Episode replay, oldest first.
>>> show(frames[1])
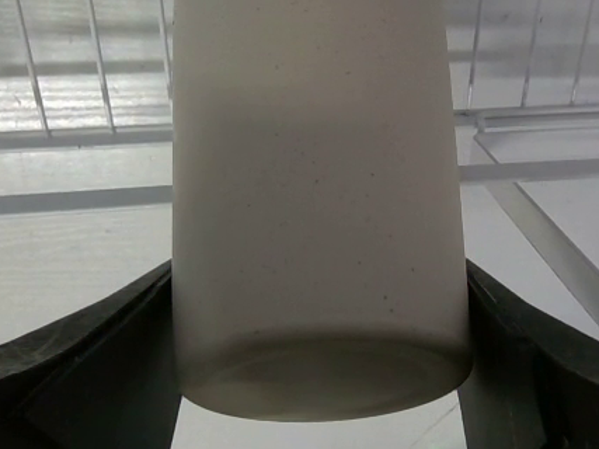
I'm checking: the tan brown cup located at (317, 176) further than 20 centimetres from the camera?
No

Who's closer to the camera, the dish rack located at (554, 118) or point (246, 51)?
Point (246, 51)

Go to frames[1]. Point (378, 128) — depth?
10.6 centimetres

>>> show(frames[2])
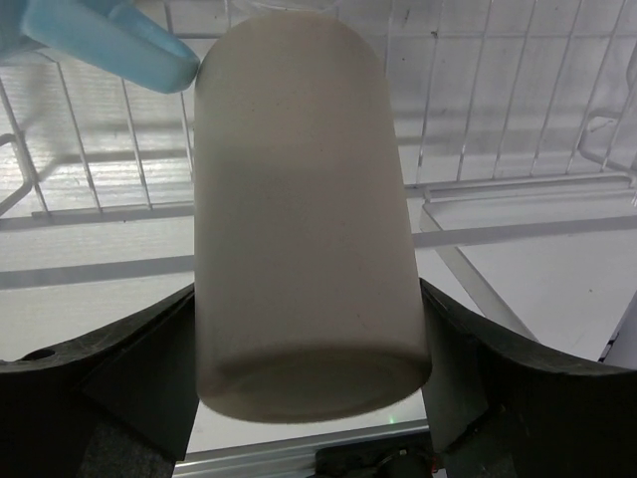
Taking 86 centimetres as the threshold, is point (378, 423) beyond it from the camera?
No

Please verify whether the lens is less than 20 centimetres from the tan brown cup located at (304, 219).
Yes

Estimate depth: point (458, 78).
25.5 centimetres

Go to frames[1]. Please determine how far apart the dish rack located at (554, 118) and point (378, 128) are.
17.9 centimetres

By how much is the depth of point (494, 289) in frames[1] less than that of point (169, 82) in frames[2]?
2.5 centimetres

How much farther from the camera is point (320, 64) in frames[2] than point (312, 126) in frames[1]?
2.0 centimetres

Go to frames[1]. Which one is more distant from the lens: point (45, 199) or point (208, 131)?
Point (45, 199)

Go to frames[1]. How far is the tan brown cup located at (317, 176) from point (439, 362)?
4.3 centimetres

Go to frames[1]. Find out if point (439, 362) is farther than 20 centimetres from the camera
No

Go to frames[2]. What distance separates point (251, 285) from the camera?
9.4 centimetres

